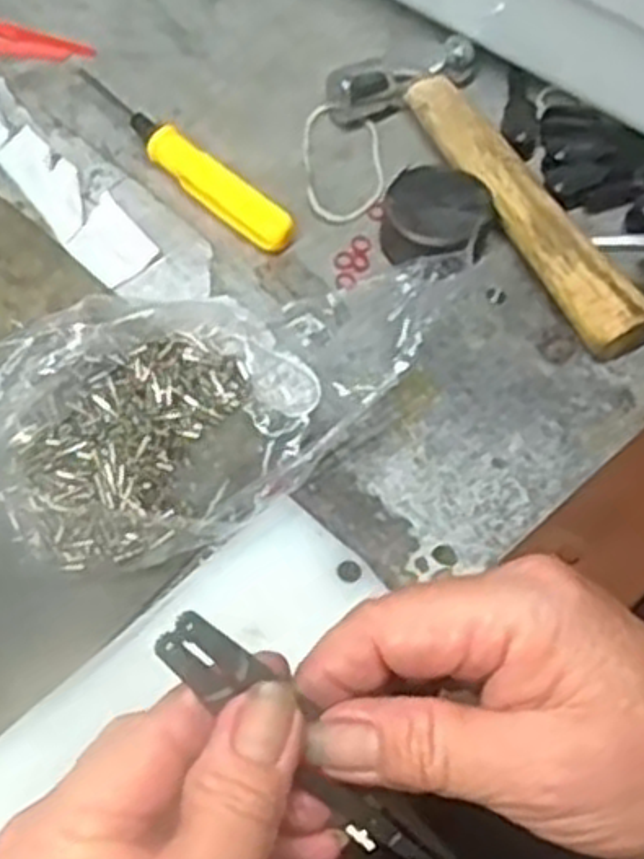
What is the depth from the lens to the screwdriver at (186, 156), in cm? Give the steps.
Opposite edges: (81, 74), (294, 233)
Physical size across the view ≈ 10.5 cm
Size in the image = √((294 - 81)² + (233 - 74)²) = 266 px
Focal length ≈ 1100 px
Distance from the camera = focal length × physical size / size in the image = 1100 × 10.5 / 266 = 43.4 cm
